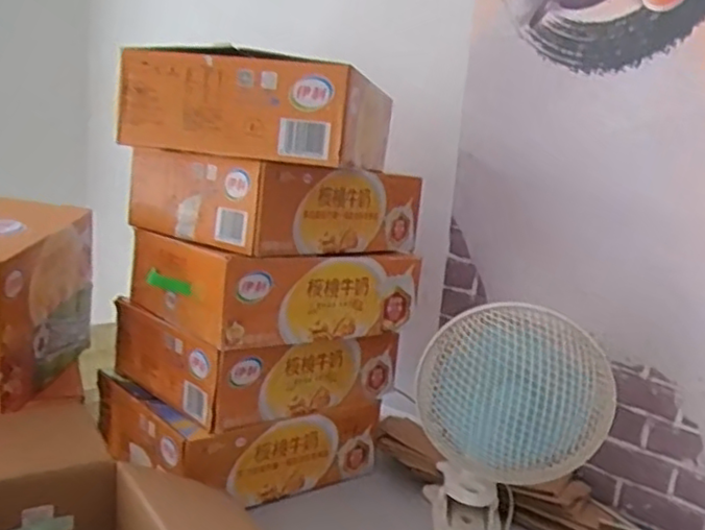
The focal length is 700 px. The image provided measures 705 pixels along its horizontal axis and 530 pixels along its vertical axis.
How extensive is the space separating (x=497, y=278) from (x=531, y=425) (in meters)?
0.279

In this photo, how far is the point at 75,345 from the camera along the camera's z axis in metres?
1.055

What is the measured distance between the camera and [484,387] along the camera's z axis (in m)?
0.807

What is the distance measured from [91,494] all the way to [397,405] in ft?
1.699

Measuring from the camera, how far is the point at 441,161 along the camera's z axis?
141.1 centimetres

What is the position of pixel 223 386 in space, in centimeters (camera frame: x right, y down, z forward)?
(-15.3, 14.4, 83.2)

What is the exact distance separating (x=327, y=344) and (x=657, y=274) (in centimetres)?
43.3

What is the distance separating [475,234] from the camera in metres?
1.070

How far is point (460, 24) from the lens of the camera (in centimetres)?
125.3

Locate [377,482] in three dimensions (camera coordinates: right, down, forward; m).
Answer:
(0.036, 0.318, 1.026)

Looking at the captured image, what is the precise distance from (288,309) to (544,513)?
1.363 feet

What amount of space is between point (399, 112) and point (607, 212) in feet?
1.728

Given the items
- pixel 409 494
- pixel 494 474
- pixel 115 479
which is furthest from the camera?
pixel 409 494

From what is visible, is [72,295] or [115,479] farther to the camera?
[72,295]

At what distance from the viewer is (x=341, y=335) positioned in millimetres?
909

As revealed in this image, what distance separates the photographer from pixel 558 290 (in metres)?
0.986

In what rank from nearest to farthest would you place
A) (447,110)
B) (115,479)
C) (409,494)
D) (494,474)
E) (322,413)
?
(115,479), (494,474), (322,413), (409,494), (447,110)

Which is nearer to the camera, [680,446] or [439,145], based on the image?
[680,446]

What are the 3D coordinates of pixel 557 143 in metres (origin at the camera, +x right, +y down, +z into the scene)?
(0.278, -0.165, 0.952)

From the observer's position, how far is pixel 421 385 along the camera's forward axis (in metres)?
0.809

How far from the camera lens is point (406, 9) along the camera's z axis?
120.9 centimetres

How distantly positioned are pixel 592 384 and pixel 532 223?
0.290 m
